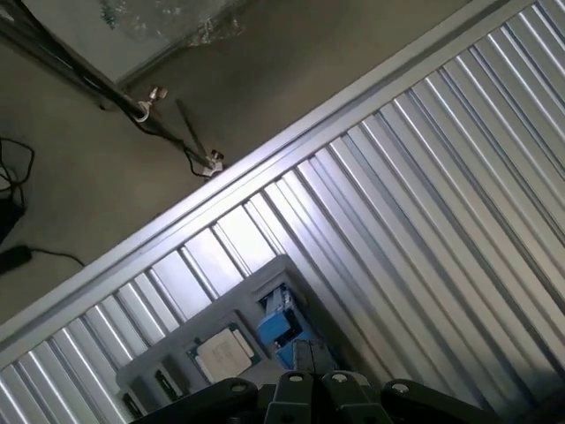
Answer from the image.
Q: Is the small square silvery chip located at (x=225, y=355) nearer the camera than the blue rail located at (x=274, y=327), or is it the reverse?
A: blue rail
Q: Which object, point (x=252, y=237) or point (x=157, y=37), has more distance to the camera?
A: point (x=157, y=37)
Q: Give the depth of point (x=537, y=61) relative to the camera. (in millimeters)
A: 354
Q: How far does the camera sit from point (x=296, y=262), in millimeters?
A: 344
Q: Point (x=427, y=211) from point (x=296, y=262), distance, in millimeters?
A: 140
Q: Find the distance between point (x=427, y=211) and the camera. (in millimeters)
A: 345
